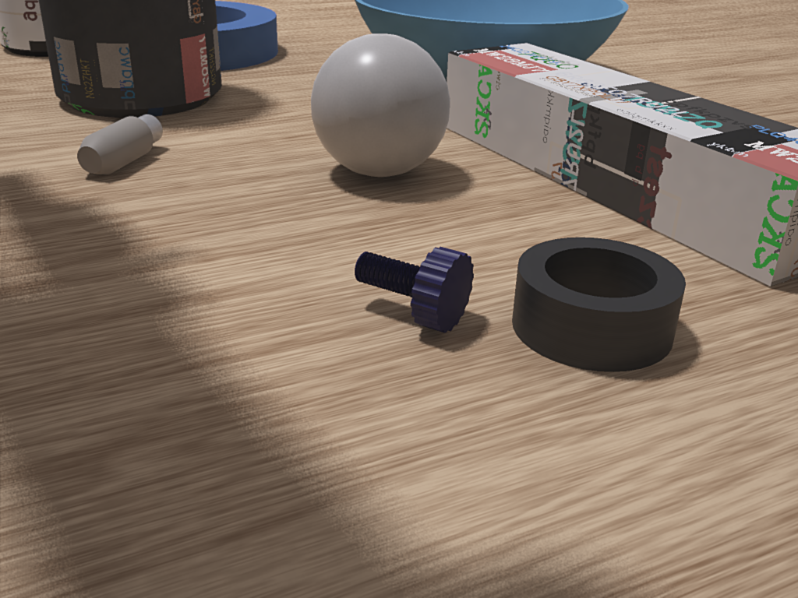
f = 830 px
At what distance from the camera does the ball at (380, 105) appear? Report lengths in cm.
Somewhere near 31.9 centimeters.
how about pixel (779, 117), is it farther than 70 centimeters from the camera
no
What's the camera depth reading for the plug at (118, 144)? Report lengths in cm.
It's about 34.6 centimeters away.
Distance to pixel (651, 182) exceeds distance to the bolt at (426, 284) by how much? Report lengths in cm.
by 7.6 centimeters
